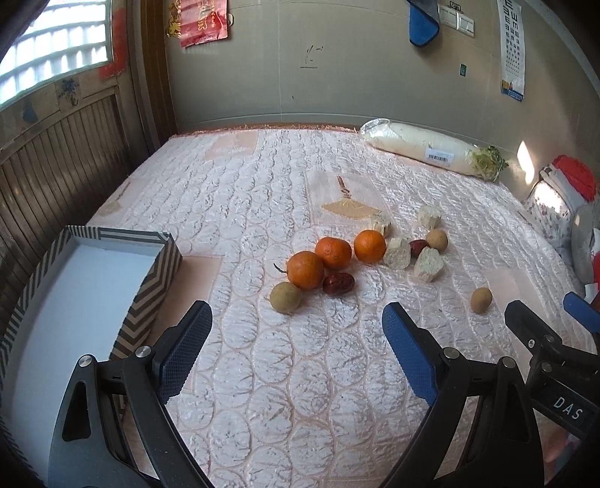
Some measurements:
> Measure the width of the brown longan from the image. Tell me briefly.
2.4 cm or so.
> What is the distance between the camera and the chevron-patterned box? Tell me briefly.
Depth: 16.6 cm.
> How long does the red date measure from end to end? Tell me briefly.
About 2.8 cm.
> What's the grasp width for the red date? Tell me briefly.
2.0 cm, roughly.
